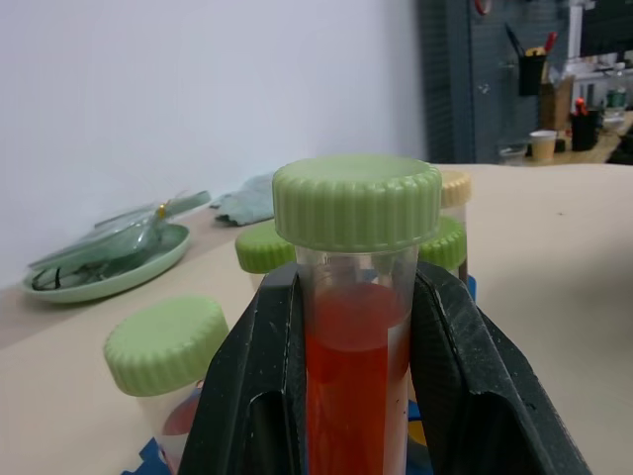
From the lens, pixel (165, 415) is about 11.4 centimeters away.
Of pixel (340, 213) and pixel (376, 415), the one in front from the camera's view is pixel (340, 213).
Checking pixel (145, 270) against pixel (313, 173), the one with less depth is pixel (313, 173).
